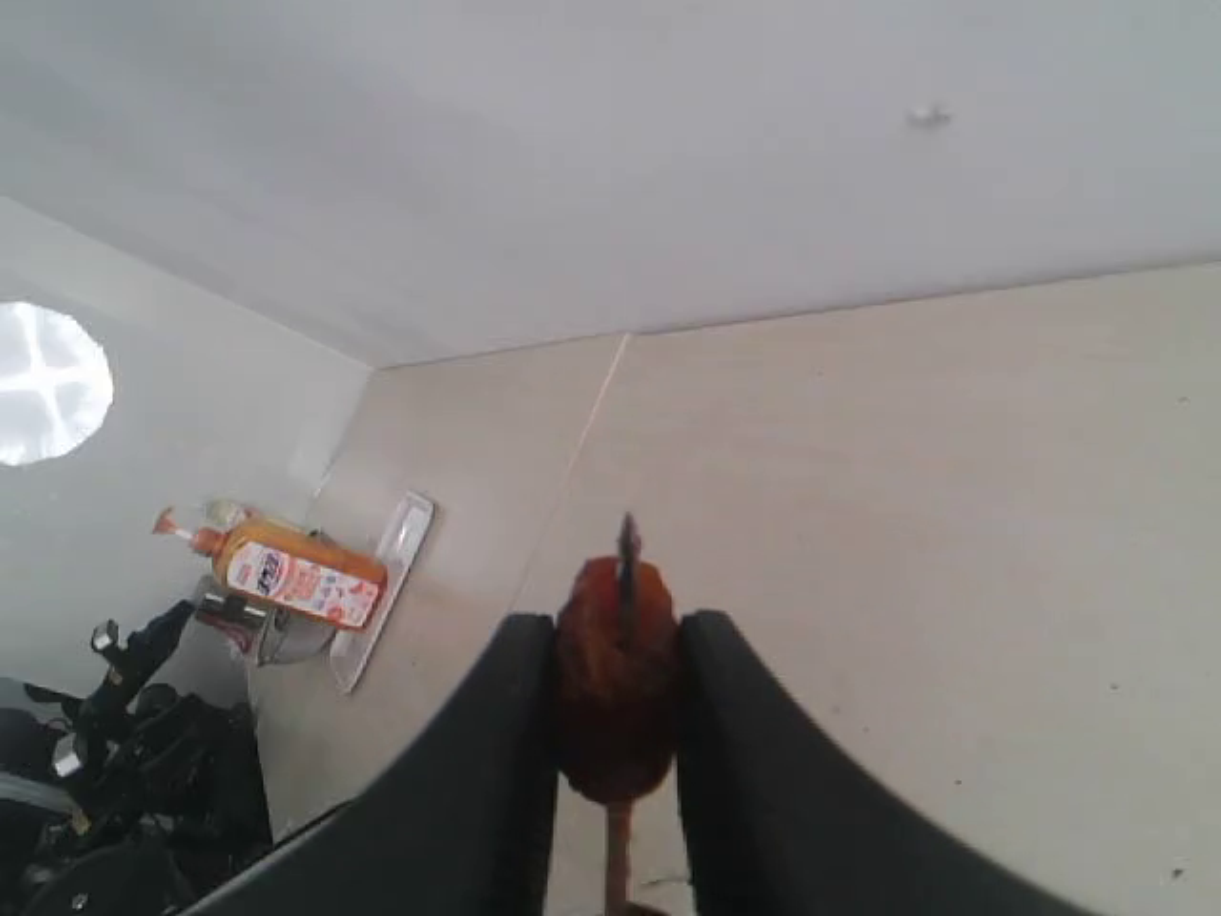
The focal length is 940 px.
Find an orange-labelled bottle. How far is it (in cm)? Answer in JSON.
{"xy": [264, 562], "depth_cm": 119.1}
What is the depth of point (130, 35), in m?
0.687
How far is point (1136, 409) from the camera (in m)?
0.386
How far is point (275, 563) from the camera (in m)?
1.196
